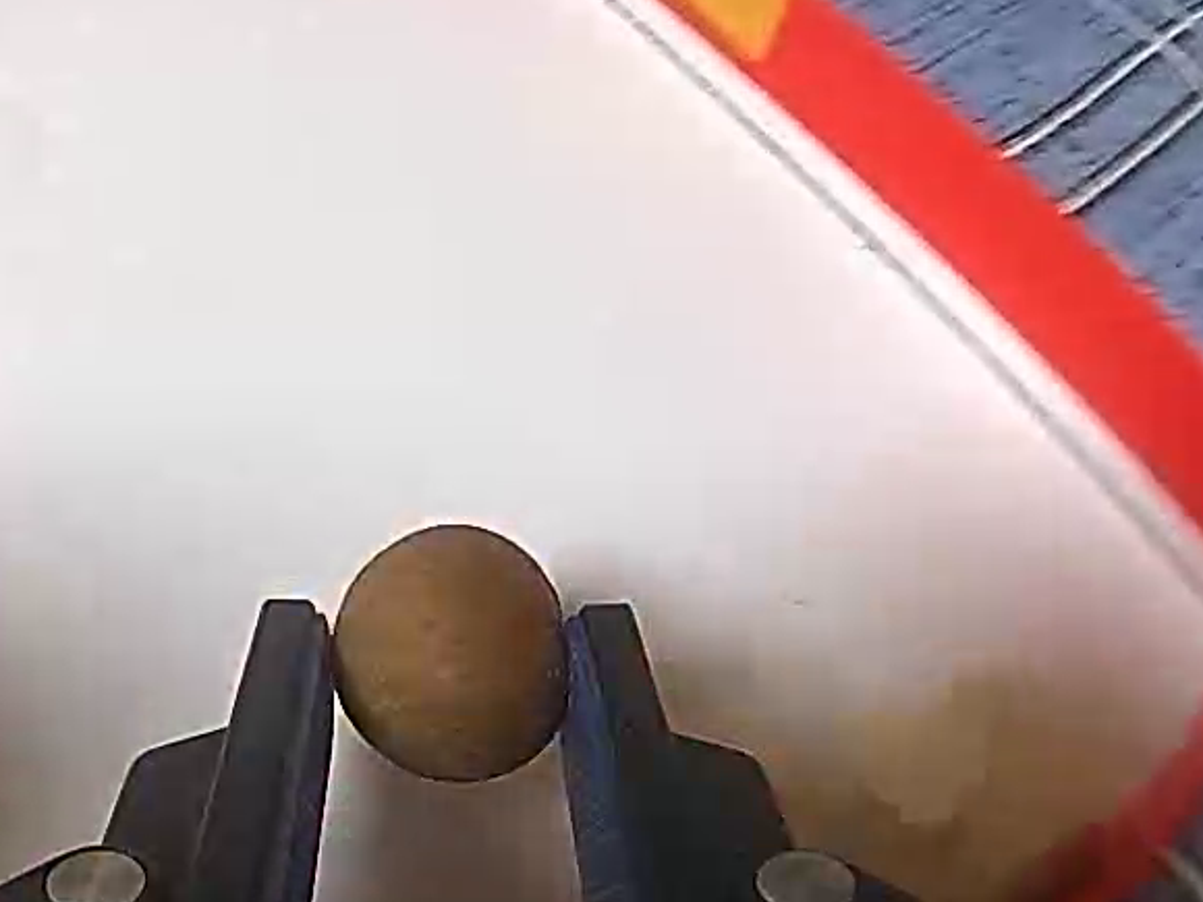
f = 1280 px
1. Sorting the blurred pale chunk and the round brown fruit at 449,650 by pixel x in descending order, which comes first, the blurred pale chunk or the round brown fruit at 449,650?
the blurred pale chunk
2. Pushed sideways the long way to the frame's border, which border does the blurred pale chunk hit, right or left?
left
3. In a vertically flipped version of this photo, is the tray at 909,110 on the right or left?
right
